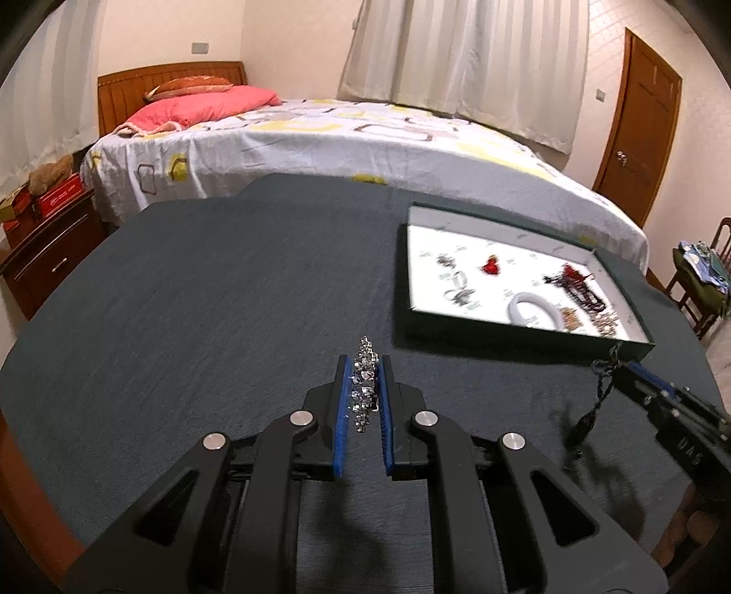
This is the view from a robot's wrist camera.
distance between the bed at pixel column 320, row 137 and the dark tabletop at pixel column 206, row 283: 472mm
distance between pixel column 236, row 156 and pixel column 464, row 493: 762mm
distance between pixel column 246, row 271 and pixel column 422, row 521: 269mm
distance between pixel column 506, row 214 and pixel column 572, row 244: 194mm
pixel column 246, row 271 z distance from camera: 274mm
